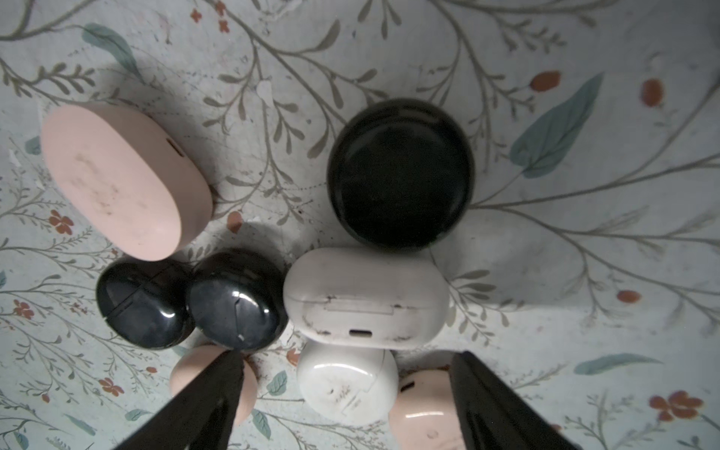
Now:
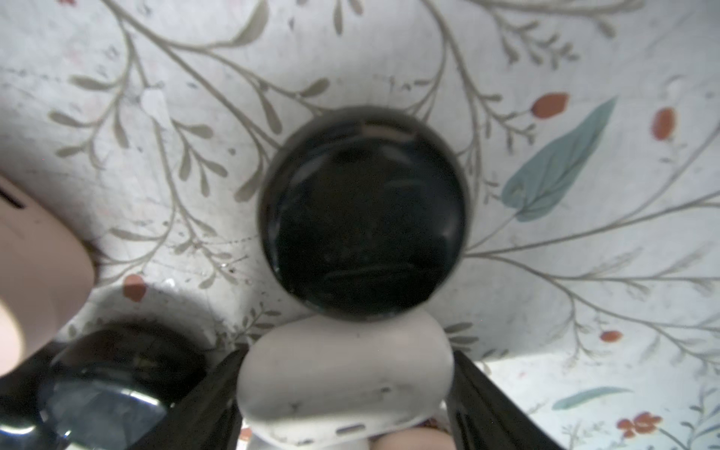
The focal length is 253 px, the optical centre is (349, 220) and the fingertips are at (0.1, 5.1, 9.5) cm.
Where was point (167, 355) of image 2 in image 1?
[261, 270]
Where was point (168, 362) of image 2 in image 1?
[263, 275]
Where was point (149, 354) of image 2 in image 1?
[251, 267]
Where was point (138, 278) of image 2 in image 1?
[237, 214]
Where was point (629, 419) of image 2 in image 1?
[663, 398]
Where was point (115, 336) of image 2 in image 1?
[226, 254]
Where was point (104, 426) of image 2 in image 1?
[224, 316]
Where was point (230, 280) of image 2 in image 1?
[298, 219]
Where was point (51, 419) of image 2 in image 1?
[190, 309]
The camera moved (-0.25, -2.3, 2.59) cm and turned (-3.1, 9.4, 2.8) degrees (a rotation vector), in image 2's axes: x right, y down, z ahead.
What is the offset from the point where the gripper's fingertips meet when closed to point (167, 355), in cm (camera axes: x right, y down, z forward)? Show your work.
Match in image 1: (261, 270)
Lens distortion: small
Without the rotation = (261, 270) rotated by (3.1, -9.4, -2.8) degrees = (215, 265)
Parallax in y = 265 − 355 = -90 px
Pixels from centre = 265 − 220 = 45 px
Depth = (focal length × move down − pixels from centre × move ahead) ÷ parallax = (253 × (-2.3) − 45 × 2.59) ÷ (-90) = (-581.9 − 116.55) ÷ (-90) = -698.45 ÷ (-90) = 7.8 cm
Right of the camera ≈ -5.6 cm
Down from the camera ≈ 3.9 cm
Offset = (right, down, depth) − fingertips = (-5.6, 3.9, 7.8) − (0.1, 5.1, 9.5) = (-5.7, -1.2, -1.7) cm
Between the fingers? no
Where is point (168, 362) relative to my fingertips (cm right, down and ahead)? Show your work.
Match in image 1: (263, 275)
Lens distortion: small
Without the rotation = (263, 275) rotated by (3.1, -9.4, -2.8) degrees = (218, 270)
Parallax in y = 270 − 362 = -92 px
Pixels from centre = 270 − 220 = 50 px
Depth = (focal length × move down − pixels from centre × move ahead) ÷ parallax = (253 × (-2.3) − 50 × 2.59) ÷ (-92) = (-581.9 − 129.5) ÷ (-92) = -711.4 ÷ (-92) = 7.7 cm
Right of the camera ≈ -5.5 cm
Down from the camera ≈ 4.1 cm
Offset = (right, down, depth) − fingertips = (-5.5, 4.1, 7.7) − (0.1, 5.1, 9.5) = (-5.6, -1.0, -1.8) cm
Between the fingers? no
